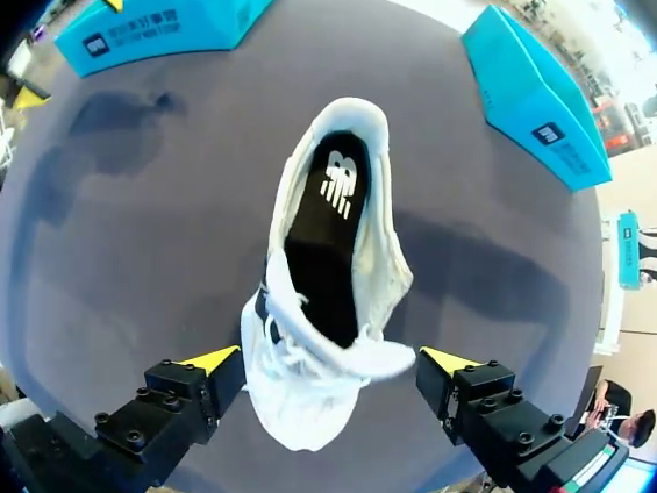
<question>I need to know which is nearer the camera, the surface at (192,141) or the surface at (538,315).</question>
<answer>surface at (192,141)</answer>
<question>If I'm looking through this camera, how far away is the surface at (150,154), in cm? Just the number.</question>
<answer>21.3</answer>
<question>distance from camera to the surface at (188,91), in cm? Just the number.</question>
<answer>22.8</answer>
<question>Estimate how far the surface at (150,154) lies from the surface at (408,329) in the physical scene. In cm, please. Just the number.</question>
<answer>35.6</answer>
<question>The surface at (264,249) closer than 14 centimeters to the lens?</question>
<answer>Nope</answer>
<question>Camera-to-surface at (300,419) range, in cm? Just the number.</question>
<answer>15.8</answer>
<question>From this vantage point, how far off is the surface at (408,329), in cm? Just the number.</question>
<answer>24.6</answer>
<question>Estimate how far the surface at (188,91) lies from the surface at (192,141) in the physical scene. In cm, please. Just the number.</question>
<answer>8.6</answer>
